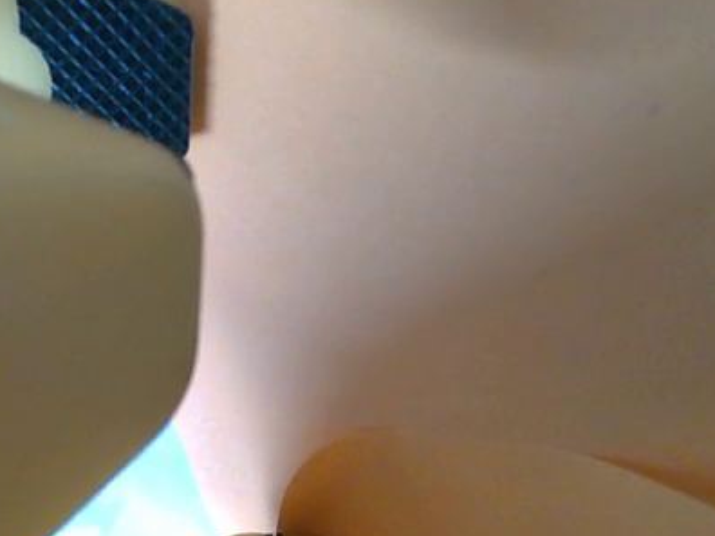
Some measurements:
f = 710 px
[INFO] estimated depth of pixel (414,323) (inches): 2.6
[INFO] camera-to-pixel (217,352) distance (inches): 3.3
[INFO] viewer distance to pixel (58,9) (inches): 2.3
